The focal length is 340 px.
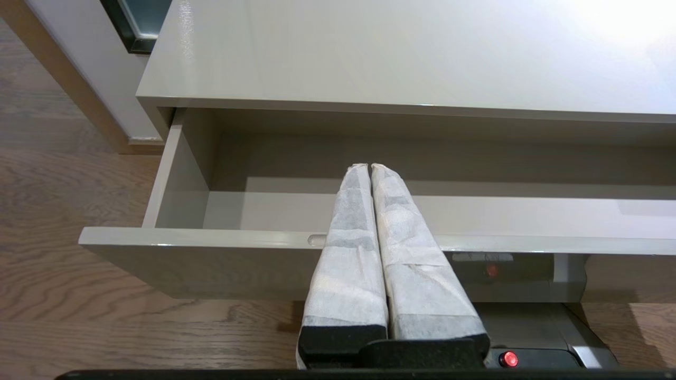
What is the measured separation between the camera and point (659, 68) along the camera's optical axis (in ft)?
1.629

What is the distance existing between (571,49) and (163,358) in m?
1.013

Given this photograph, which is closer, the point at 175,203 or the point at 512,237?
the point at 512,237

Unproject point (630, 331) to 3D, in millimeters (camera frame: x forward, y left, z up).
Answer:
(874, -756, -352)

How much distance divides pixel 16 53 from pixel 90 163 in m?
0.641

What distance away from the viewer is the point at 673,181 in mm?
651

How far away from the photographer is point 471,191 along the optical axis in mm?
618

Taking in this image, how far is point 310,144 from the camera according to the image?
25.26 inches

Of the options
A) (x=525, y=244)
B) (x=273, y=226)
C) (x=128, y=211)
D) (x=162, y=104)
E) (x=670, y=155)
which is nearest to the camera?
(x=525, y=244)

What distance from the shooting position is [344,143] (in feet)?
2.121

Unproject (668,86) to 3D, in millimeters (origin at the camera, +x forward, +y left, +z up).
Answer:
(480, -468, 155)

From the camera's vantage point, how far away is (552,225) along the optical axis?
59.4 cm

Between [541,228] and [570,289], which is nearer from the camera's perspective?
[570,289]

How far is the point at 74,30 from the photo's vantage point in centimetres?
71.8

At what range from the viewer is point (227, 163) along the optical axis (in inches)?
24.04

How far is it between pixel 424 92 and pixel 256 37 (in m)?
0.243

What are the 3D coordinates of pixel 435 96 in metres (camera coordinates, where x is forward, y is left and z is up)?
(0.438, -0.126, 0.127)

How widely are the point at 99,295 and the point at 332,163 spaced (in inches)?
27.99

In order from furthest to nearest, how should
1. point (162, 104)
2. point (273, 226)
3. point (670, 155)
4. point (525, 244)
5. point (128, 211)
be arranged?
point (128, 211), point (670, 155), point (273, 226), point (162, 104), point (525, 244)

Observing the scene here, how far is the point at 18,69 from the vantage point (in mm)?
1222

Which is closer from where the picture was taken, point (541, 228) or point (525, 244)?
point (525, 244)

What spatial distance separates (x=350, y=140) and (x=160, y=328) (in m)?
0.653

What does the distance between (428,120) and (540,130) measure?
0.215m
